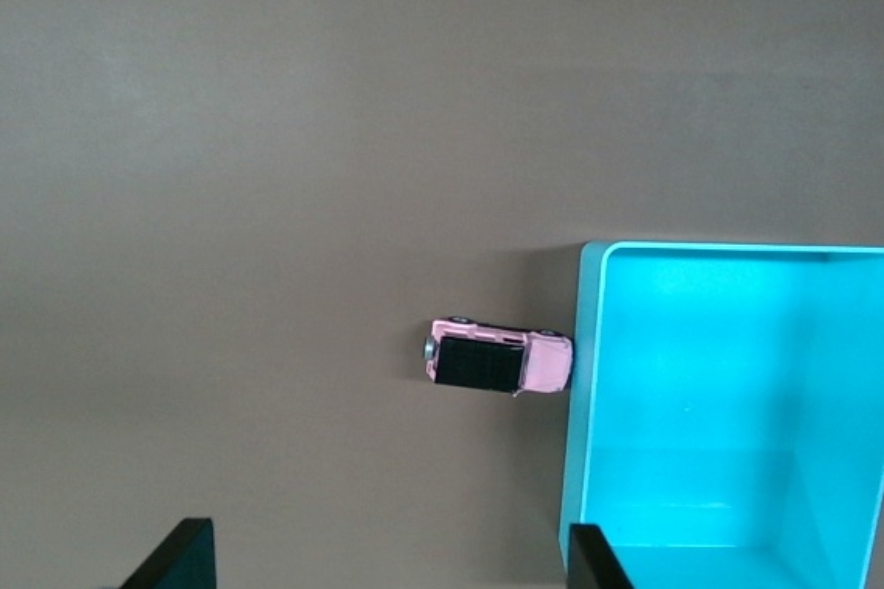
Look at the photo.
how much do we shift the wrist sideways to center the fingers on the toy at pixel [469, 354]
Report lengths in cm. right by 4 cm
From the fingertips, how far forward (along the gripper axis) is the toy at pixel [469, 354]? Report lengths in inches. 13 in
